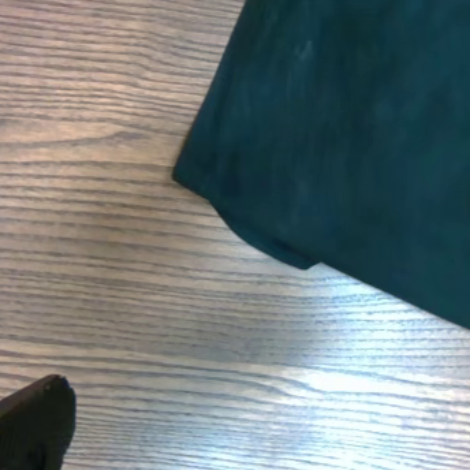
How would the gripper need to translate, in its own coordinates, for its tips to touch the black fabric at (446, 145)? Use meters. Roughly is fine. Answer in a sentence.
From the current fingertip position, the black fabric at (446, 145) is reached by moving 0.09 m right, 0.01 m up and 0.18 m forward.
